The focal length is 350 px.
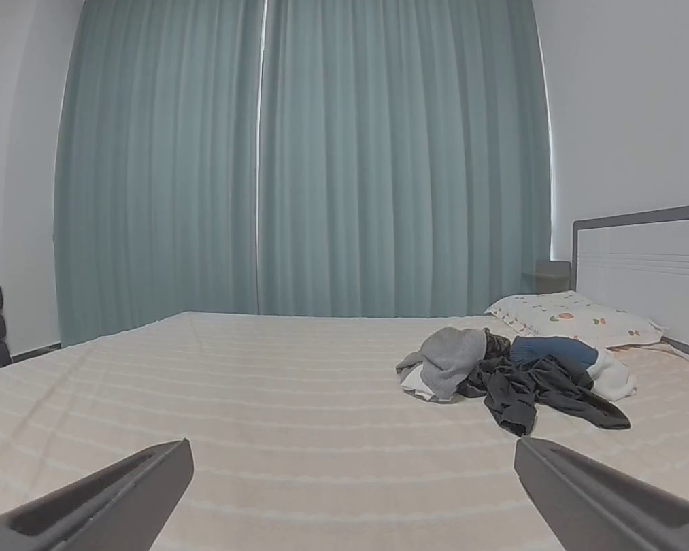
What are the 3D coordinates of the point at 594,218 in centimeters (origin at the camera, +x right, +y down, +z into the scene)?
(114.5, -26.0, 139.6)

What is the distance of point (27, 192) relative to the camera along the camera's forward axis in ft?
6.246

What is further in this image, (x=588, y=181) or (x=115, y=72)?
(x=115, y=72)

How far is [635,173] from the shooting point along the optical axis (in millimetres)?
1077

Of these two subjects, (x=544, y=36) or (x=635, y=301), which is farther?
(x=544, y=36)

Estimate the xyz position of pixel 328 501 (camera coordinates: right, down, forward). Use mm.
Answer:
(-21, 287, 401)

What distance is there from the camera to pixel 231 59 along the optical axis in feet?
6.381

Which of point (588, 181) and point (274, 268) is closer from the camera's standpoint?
point (588, 181)

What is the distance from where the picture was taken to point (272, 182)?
6.469 feet

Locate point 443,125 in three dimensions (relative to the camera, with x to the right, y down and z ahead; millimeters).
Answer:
(556, -848, 1859)

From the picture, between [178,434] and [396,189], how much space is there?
1.658 metres

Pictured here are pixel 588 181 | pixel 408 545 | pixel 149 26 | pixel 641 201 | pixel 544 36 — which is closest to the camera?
pixel 408 545

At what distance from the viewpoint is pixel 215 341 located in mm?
1190

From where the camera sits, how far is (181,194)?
203.6 centimetres

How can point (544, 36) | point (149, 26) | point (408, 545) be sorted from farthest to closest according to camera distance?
1. point (149, 26)
2. point (544, 36)
3. point (408, 545)

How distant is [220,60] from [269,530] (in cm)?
240.7

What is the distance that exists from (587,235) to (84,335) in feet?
10.424

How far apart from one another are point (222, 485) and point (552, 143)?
7.155 ft

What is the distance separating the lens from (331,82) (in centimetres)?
189.9

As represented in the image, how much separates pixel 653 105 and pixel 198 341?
72.16 inches

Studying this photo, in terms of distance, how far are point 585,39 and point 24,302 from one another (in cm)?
369.3

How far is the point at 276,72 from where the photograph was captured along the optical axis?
1924 mm

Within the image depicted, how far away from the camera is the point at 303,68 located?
1.908 metres
